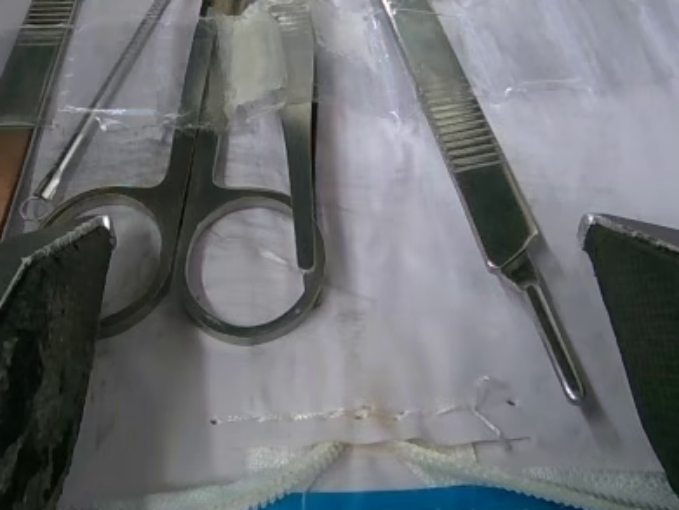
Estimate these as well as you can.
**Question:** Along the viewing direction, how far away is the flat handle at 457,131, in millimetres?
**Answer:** 120

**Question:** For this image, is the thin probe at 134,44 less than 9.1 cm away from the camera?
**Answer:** nope

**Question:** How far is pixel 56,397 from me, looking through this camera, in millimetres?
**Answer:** 76

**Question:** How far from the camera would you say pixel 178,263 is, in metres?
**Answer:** 0.103

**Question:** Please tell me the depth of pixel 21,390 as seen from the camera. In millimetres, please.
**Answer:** 67

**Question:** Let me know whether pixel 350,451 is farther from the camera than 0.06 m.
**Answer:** yep

